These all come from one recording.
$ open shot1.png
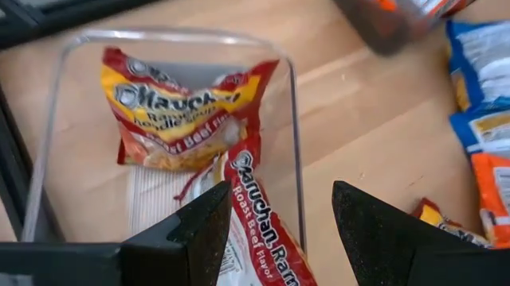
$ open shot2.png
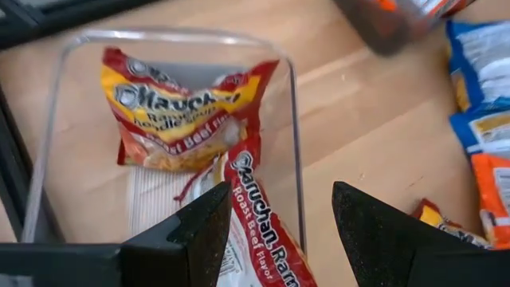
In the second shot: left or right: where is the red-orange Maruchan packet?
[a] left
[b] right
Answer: [b] right
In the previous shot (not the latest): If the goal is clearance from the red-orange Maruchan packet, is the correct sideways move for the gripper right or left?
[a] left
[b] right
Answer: [a] left
